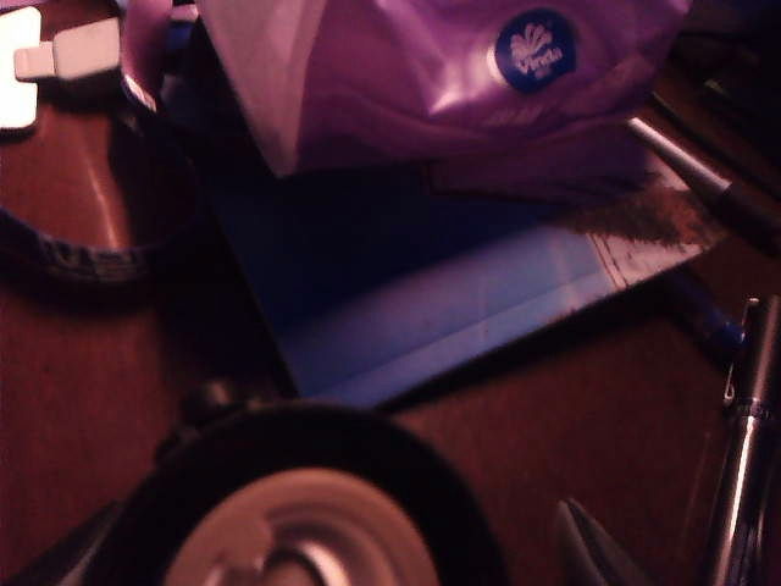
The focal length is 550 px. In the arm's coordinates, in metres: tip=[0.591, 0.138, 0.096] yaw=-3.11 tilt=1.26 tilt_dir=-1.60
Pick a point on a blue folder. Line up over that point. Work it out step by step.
Blue folder: at (452, 294)
Spot straight below the gripper: (345, 507)
Gap right in the picture ≈ 0.026 m
Gap up in the picture ≈ 0.065 m
Picture right, in the arm's axes = (cos(yaw), sin(yaw)) = (cos(-3.11), sin(-3.11)) = (-1.000, -0.032)
Picture up, in the arm's axes = (-sin(yaw), cos(yaw)) = (0.032, -1.000)
Move = gap right · picture right + gap up · picture up = 0.026 · (-1.000, -0.032) + 0.065 · (0.032, -1.000) = (-0.024, -0.066) m
Goal = tip + move = (0.591, 0.138) + (-0.024, -0.066) = (0.567, 0.072) m
Distance to move = √((-0.024)² + (-0.066)²) = 0.070 m
Lined up before moving (within 0.02 m)? 0.070 ≥ 0.02, so no
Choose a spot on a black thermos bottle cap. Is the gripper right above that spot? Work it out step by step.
Black thermos bottle cap: at (306, 514)
Spot straight below the gripper: (345, 507)
Gap right in the picture ≈ -0.007 m
Gap up in the picture ≈ -0.006 m
Picture right, in the arm's axes = (cos(yaw), sin(yaw)) = (cos(-3.11), sin(-3.11)) = (-1.000, -0.032)
Picture up, in the arm's axes = (-sin(yaw), cos(yaw)) = (0.032, -1.000)
Move = gap right · picture right + gap up · picture up = -0.007 · (-1.000, -0.032) + (-0.006) · (0.032, -1.000) = (0.007, 0.006) m
Goal = tip + move = (0.591, 0.138) + (0.007, 0.006) = (0.598, 0.144) m
Distance to move = √(0.007² + 0.006²) = 0.009 m
Lined up (within 0.02 m)? 0.009 < 0.02, so yes
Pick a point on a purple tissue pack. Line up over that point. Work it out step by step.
Purple tissue pack: at (464, 62)
Spot straight below the gripper: (345, 507)
Gap right in the picture ≈ 0.017 m
Gap up in the picture ≈ 0.099 m
Picture right, in the arm's axes = (cos(yaw), sin(yaw)) = (cos(-3.11), sin(-3.11)) = (-1.000, -0.032)
Picture up, in the arm's axes = (-sin(yaw), cos(yaw)) = (0.032, -1.000)
Move = gap right · picture right + gap up · picture up = 0.017 · (-1.000, -0.032) + 0.099 · (0.032, -1.000) = (-0.014, -0.100) m
Goal = tip + move = (0.591, 0.138) + (-0.014, -0.100) = (0.577, 0.038) m
Distance to move = √((-0.014)² + (-0.100)²) = 0.101 m
Lined up before moving (within 0.02 m)? 0.101 ≥ 0.02, so no
